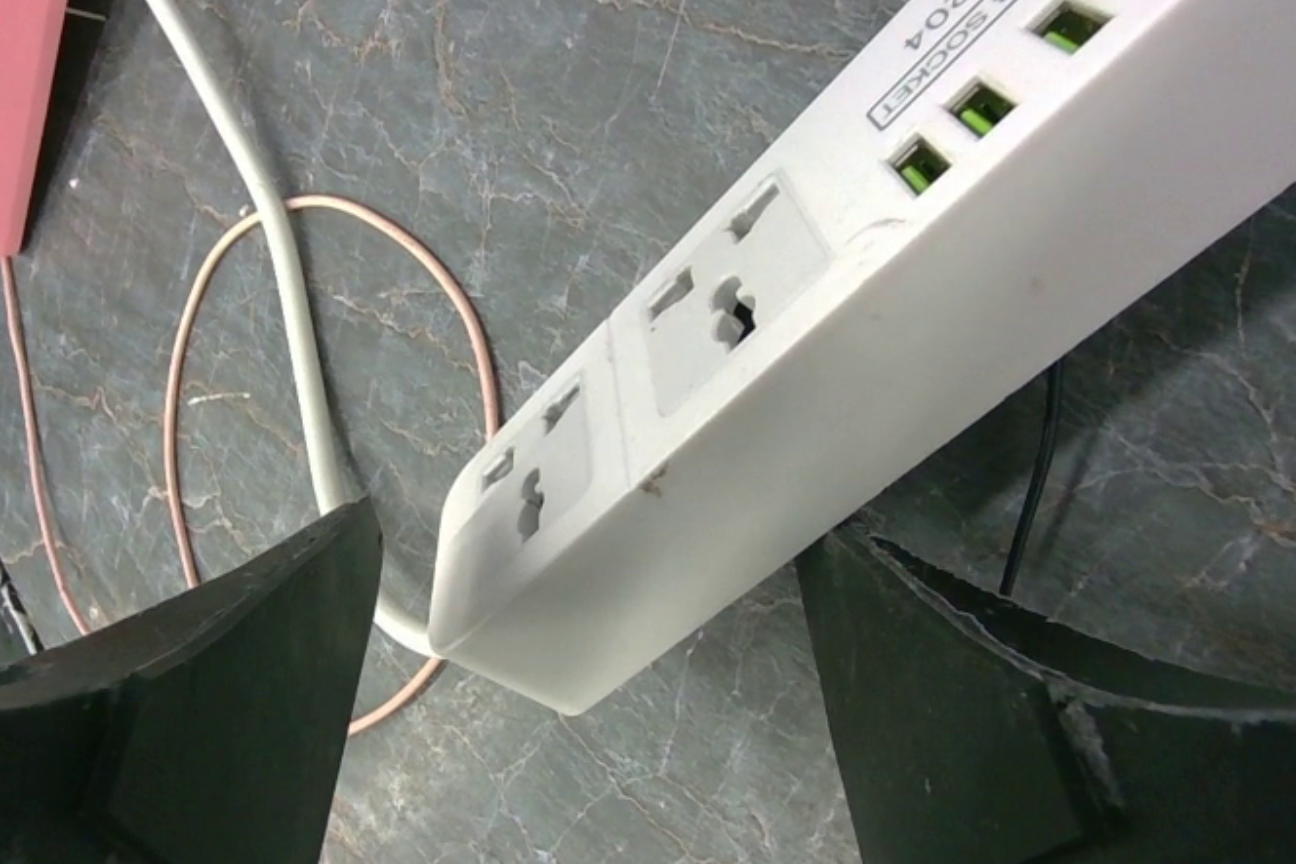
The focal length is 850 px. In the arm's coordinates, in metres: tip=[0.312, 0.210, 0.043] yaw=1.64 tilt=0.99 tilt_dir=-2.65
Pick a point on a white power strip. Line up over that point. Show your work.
White power strip: at (1095, 98)
Where the gripper would land: (586, 518)
Offset right in the image ≈ 0.078 m
Offset up in the image ≈ 0.053 m
Image right, in the arm's axes = (cos(yaw), sin(yaw)) = (cos(1.64), sin(1.64)) = (-0.069, 0.998)
Image up, in the arm's axes = (-sin(yaw), cos(yaw)) = (-0.998, -0.069)
Move = offset right × image right + offset up × image up = 0.078 × (-0.069, 0.998) + 0.053 × (-0.998, -0.069) = (-0.058, 0.074) m
Target = tip + move = (0.312, 0.210) + (-0.058, 0.074) = (0.254, 0.284) m
Distance to move = √((-0.058)² + 0.074²) = 0.094 m
Lined up before the move (within 0.02 m)? 0.094 ≥ 0.02, so no
